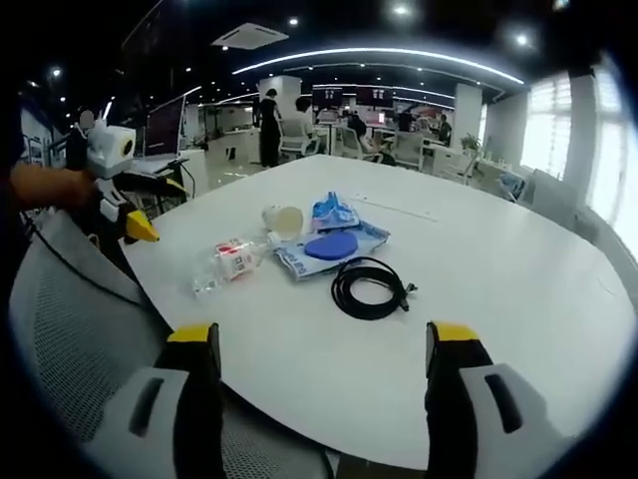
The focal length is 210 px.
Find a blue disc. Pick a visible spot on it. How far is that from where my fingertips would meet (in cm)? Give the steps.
Where the fingertips would meet: pixel (339, 321), depth: about 12.8 cm
Blue disc: pixel (337, 244), depth: about 39.6 cm
Ahead = object depth - fingertip depth = 39.6 - 12.8 = 26.8 cm
Right of the fingertips: about 1.7 cm
Down from the fingertips: about -3.7 cm
Distance = sqrt(ahead^2 + right^2 + down^2) = sqrt(26.8^2 + 1.7^2 + (-3.7)^2) = 27.1 cm
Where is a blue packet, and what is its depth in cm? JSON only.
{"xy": [331, 214], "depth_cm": 44.5}
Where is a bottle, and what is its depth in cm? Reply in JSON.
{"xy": [240, 254], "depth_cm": 31.5}
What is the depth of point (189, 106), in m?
4.284
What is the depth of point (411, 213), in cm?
57.2
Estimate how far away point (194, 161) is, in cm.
174.5
